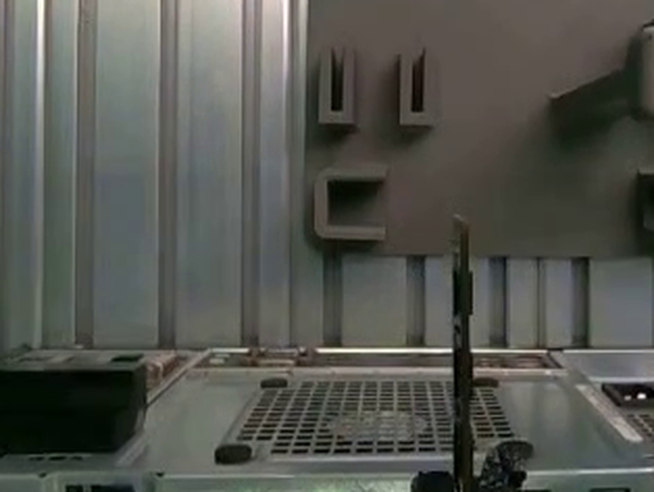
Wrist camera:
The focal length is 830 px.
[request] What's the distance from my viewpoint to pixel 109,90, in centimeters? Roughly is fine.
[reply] 40
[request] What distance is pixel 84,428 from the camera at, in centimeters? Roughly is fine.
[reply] 26
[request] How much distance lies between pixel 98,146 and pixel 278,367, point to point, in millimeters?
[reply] 139
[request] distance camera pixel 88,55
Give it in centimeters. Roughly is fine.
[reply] 40
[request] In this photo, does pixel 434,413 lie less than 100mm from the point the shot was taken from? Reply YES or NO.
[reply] NO
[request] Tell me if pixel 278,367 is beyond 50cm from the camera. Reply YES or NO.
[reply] NO
